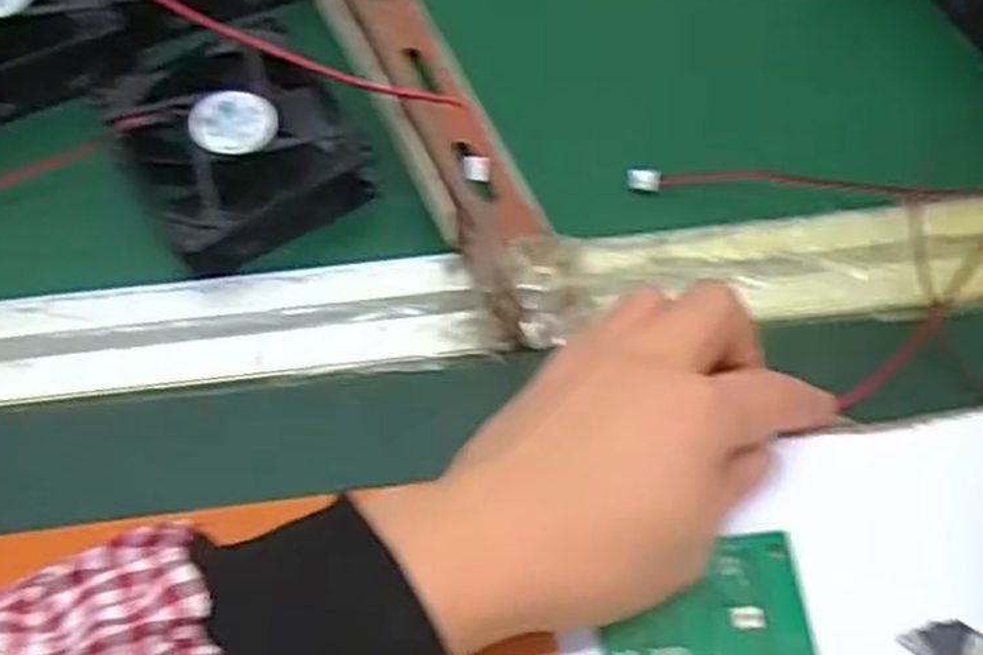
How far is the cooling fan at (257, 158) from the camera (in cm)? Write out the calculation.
Edges: (171, 48), (278, 251)
Actual span ≈ 8.6 cm
Span in the image = √((278 − 171)² + (251 − 48)²) = 229 px
Focal length ≈ 990 px
Distance = focal length × actual span / span in the image = 990 × 8.6 / 229 = 37.2 cm
